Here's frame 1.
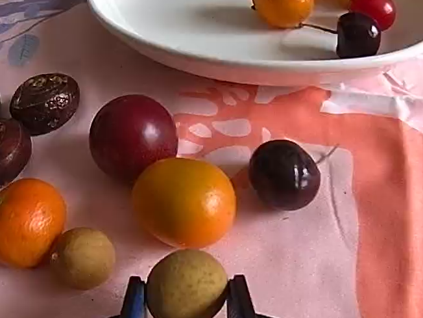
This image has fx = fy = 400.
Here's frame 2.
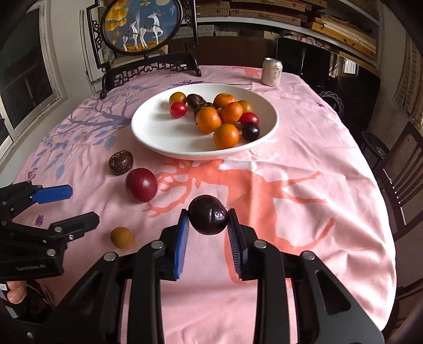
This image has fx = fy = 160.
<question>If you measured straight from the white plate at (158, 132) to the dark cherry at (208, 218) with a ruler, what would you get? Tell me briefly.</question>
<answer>About 8.1 in, straight-line.</answer>
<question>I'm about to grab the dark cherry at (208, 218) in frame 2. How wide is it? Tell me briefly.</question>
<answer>Close to 1.0 in.</answer>
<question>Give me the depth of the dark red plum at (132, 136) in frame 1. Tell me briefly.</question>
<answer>6.5 in, roughly.</answer>
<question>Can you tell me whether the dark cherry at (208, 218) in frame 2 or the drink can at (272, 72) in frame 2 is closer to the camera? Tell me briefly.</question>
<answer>The dark cherry.</answer>
